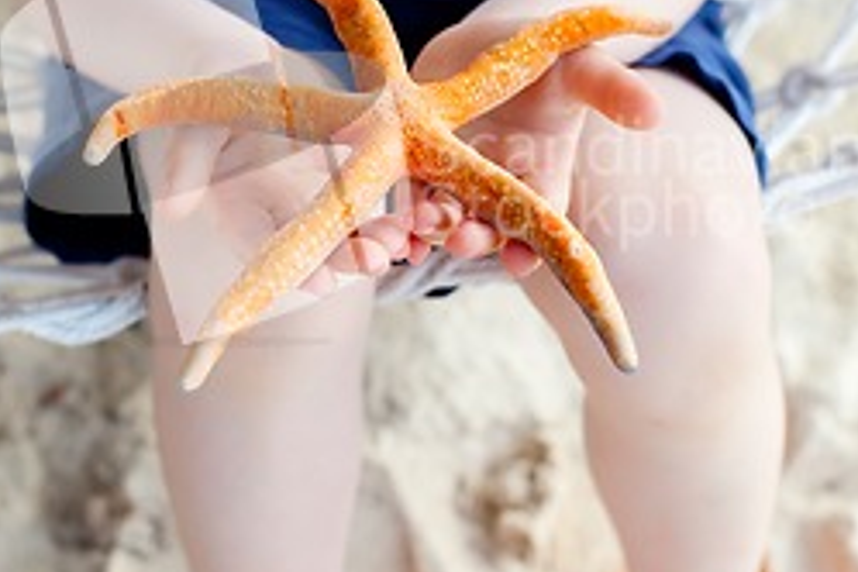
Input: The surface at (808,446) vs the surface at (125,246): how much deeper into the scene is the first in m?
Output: 0.227 metres
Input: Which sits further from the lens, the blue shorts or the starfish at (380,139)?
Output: the blue shorts
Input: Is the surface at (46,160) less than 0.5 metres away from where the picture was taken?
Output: nope
